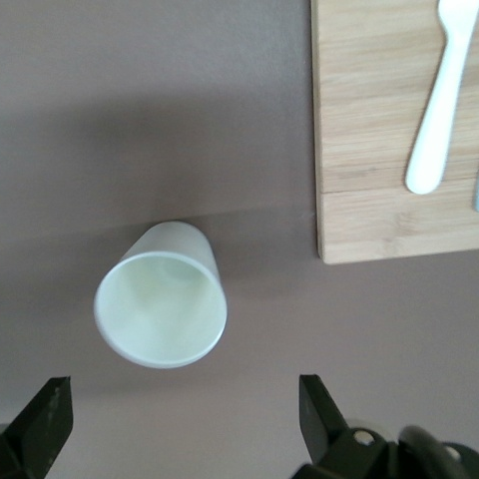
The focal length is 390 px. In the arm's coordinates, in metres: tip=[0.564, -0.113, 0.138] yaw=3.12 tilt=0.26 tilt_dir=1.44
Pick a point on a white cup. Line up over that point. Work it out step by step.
White cup: at (172, 274)
Where the gripper would land: (200, 251)
Offset right in the image ≈ -0.021 m
Offset up in the image ≈ -0.015 m
Image right, in the arm's axes = (cos(yaw), sin(yaw)) = (cos(3.12), sin(3.12)) = (-1.000, 0.022)
Image up, in the arm's axes = (-sin(yaw), cos(yaw)) = (-0.022, -1.000)
Move = offset right × image right + offset up × image up = -0.021 × (-1.000, 0.022) + (-0.015) × (-0.022, -1.000) = (0.021, 0.015) m
Goal = tip + move = (0.564, -0.113) + (0.021, 0.015) = (0.585, -0.098) m
Distance to move = √(0.021² + 0.015²) = 0.026 m
Lined up to begin with (within 0.02 m)? 0.026 ≥ 0.02, so no
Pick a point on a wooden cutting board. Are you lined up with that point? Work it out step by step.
Wooden cutting board: at (378, 49)
Where the gripper would land: (200, 251)
Offset right in the image ≈ 0.111 m
Offset up in the image ≈ 0.137 m
Image right, in the arm's axes = (cos(yaw), sin(yaw)) = (cos(3.12), sin(3.12)) = (-1.000, 0.022)
Image up, in the arm's axes = (-sin(yaw), cos(yaw)) = (-0.022, -1.000)
Move = offset right × image right + offset up × image up = 0.111 × (-1.000, 0.022) + 0.137 × (-0.022, -1.000) = (-0.114, -0.135) m
Goal = tip + move = (0.564, -0.113) + (-0.114, -0.135) = (0.450, -0.248) m
Distance to move = √((-0.114)² + (-0.135)²) = 0.177 m
Lined up (within 0.02 m)? 0.177 ≥ 0.02, so no
